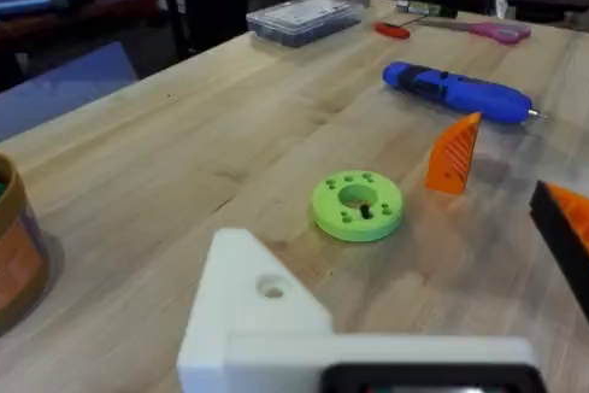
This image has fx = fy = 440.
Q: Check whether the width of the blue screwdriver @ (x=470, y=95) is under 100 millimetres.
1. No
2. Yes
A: 2. Yes
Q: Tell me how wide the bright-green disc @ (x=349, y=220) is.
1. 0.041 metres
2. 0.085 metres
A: 2. 0.085 metres
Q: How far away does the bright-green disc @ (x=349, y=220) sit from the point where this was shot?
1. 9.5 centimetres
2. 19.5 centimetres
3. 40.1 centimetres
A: 3. 40.1 centimetres
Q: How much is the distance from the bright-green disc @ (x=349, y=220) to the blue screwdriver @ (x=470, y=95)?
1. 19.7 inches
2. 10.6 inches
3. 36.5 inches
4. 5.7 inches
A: 2. 10.6 inches
